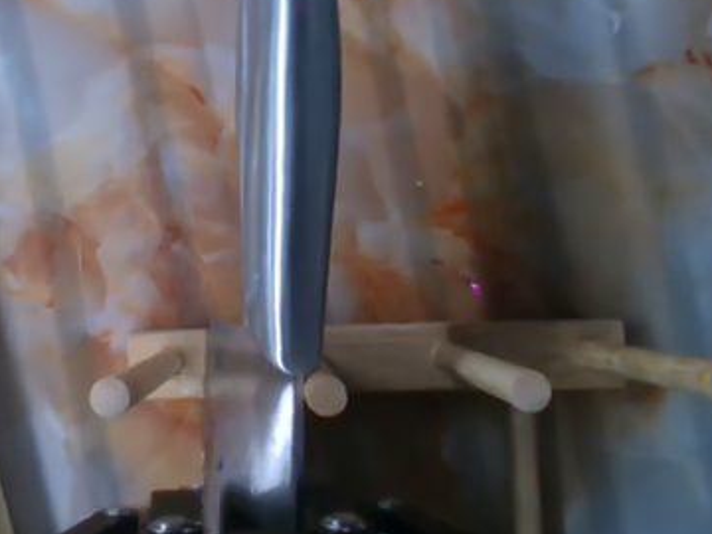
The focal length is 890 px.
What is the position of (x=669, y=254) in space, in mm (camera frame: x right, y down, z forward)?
(103, -4, 307)

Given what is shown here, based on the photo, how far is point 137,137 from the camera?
0.955ft

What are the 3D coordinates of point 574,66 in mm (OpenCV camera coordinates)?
(72, -67, 305)

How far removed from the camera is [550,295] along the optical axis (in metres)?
0.303

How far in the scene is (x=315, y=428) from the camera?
0.295 m

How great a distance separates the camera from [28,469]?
287 mm

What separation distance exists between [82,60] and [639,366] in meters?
0.195

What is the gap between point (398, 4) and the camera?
0.299 m

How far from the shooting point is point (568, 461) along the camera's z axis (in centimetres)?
30.3

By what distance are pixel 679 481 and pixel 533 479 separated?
0.049 m

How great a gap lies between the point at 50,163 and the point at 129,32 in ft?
0.167

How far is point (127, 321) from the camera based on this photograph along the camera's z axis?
0.290 m

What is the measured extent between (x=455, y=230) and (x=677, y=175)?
7.5 centimetres

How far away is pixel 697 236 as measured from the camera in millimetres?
308

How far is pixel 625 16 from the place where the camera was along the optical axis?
30.6cm

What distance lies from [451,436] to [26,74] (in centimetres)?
18.5

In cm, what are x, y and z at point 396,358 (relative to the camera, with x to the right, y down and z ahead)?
(1.3, 2.9, 28.6)

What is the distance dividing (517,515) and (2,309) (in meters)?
0.181
